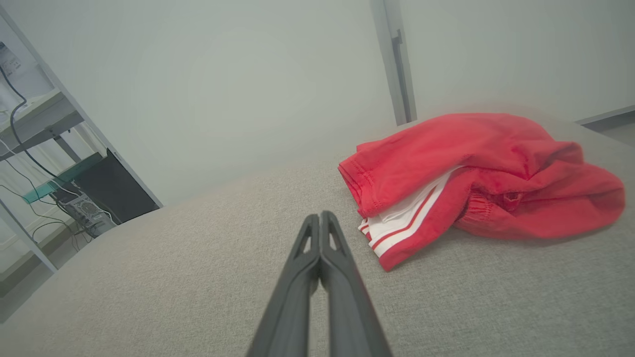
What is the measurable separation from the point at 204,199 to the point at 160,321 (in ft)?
0.991

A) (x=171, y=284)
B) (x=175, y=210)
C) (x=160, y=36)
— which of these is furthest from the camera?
(x=160, y=36)

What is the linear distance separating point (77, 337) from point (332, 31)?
2.699 ft

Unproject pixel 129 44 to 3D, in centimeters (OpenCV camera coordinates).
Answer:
(-53.1, -43.6, 66.8)

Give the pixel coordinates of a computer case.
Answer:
(89, 198)

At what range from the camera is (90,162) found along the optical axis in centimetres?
115.7

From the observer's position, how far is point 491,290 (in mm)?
185

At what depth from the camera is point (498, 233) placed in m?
0.206

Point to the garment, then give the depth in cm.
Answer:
(471, 178), 20.4 cm

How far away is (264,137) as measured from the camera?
0.831m

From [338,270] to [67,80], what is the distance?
1078 millimetres

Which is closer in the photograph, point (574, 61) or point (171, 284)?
point (171, 284)

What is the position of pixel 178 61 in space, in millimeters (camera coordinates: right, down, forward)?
(-405, -401, 701)

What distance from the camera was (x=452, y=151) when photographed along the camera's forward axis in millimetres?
218

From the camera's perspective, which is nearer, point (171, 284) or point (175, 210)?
point (171, 284)

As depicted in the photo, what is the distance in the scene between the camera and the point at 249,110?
781 mm

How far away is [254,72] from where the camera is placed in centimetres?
72.0

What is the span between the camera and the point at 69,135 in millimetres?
1343
